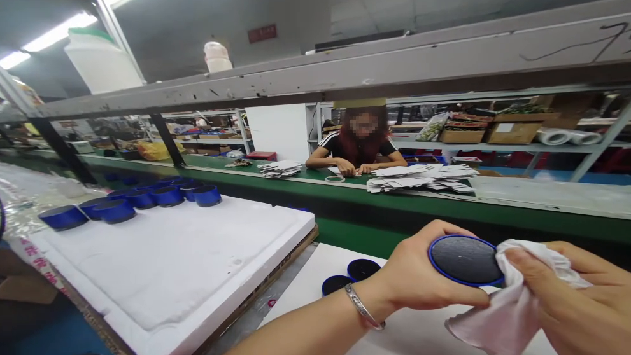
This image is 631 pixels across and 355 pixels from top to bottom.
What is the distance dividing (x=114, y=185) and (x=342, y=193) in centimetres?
112.6

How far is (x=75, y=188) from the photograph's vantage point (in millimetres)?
890

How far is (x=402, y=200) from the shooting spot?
708 mm

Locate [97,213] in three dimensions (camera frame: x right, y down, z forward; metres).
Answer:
(-0.472, 0.104, 0.403)

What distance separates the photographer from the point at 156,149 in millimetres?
1473

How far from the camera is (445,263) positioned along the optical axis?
7.15 inches

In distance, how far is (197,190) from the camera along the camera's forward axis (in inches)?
18.15

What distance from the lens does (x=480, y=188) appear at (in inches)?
30.64

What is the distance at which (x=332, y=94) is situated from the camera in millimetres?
664

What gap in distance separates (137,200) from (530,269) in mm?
680

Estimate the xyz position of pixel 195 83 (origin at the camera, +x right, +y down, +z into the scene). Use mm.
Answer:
(-219, -226, 381)

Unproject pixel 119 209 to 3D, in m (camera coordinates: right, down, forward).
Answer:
(-0.432, 0.094, 0.413)

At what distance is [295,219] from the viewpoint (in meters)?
0.404

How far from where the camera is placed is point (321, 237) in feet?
2.199

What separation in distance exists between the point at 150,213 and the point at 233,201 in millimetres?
199

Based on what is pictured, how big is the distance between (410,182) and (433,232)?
0.599 m

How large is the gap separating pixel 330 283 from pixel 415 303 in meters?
0.156
